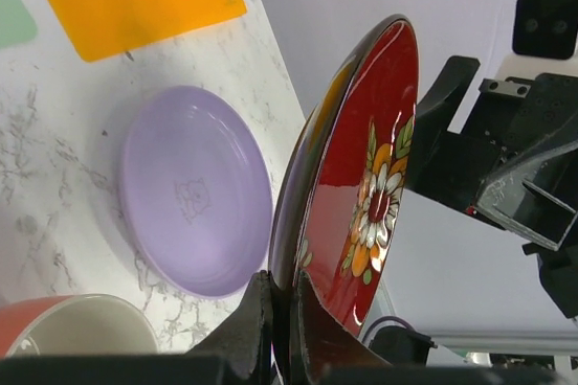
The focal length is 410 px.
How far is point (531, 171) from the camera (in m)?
0.206
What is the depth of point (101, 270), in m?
0.309
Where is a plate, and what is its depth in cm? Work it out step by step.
Location: (196, 195)
Edges: (162, 93), (229, 294)
Size in pixels = sqrt((229 - 162)**2 + (294 - 93)**2) = 212 px
Actual size ~ 19.1 cm
Depth = focal length * actual size / size in pixels = 410 * 19.1 / 212 = 36.9 cm
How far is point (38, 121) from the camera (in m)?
0.281
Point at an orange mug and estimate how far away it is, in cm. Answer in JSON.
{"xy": [83, 323], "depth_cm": 22.3}
